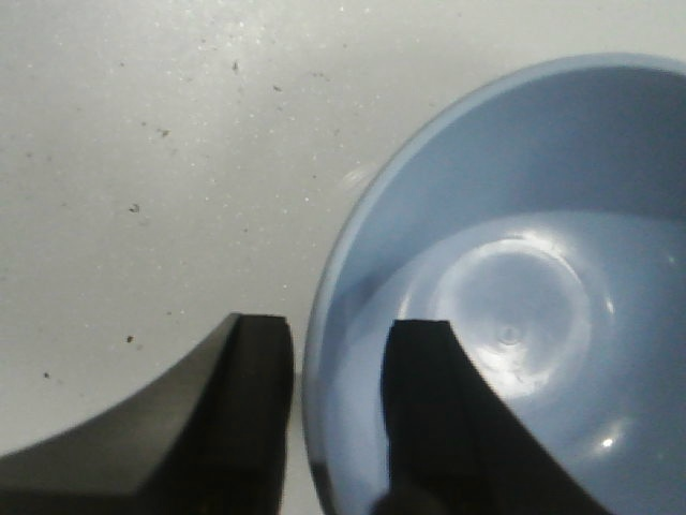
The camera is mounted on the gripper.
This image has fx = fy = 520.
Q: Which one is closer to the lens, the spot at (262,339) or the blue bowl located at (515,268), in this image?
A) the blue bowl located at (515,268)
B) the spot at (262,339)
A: B
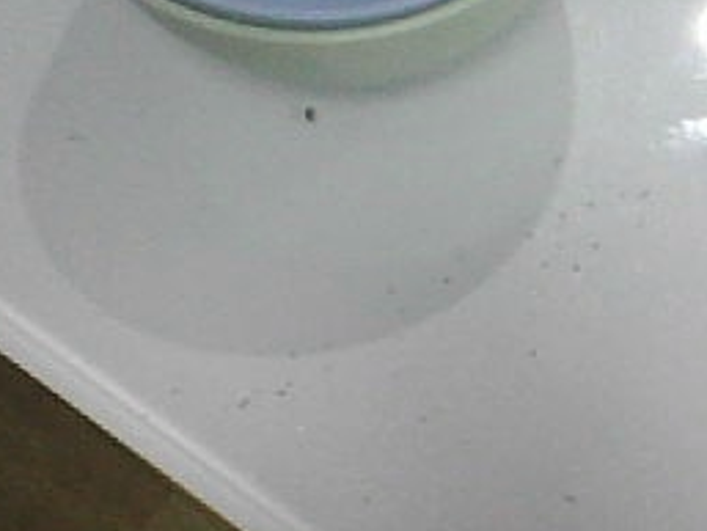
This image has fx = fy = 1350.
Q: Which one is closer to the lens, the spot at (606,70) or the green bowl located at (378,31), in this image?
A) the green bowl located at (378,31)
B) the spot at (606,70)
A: A
